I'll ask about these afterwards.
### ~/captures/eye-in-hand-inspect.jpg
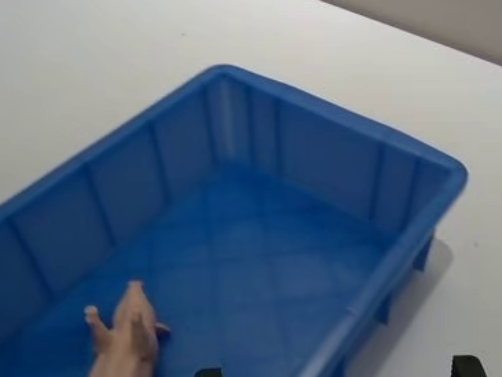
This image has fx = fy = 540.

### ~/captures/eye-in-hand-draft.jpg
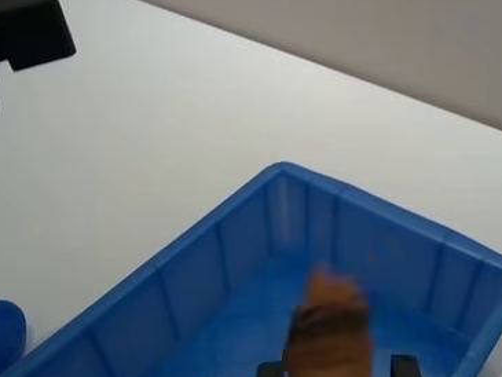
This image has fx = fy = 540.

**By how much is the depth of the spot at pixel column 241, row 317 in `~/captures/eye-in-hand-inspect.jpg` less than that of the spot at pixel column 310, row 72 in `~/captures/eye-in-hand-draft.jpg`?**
307 millimetres

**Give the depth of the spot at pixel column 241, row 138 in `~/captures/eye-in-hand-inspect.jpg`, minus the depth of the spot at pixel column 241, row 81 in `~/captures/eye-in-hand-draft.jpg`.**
-222 millimetres

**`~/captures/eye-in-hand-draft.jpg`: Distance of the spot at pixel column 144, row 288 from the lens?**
about 303 millimetres

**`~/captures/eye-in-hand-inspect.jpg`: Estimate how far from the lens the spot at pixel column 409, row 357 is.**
about 283 millimetres

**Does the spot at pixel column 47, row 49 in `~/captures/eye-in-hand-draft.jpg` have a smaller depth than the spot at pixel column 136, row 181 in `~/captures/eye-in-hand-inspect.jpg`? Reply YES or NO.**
YES

